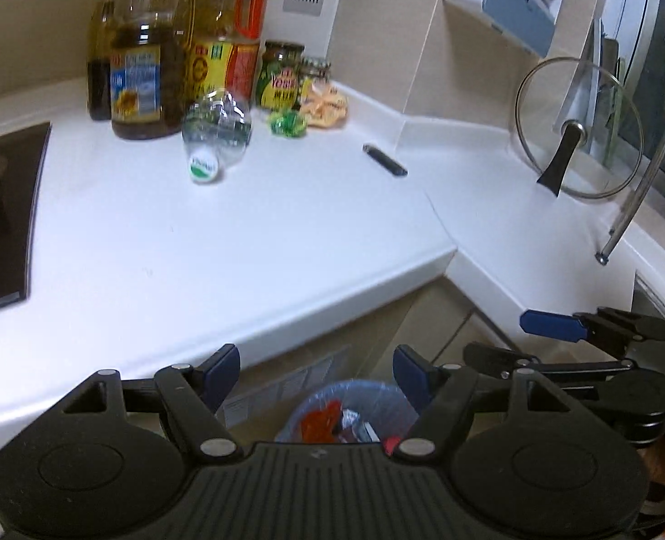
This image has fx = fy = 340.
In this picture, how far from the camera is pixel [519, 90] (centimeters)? 62.2
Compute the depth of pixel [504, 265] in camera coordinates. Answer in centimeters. 33.6
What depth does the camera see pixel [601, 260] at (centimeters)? 44.0
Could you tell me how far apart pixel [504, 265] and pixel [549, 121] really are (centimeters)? 60.3
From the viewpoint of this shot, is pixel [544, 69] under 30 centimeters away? No
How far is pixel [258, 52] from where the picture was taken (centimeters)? 44.8
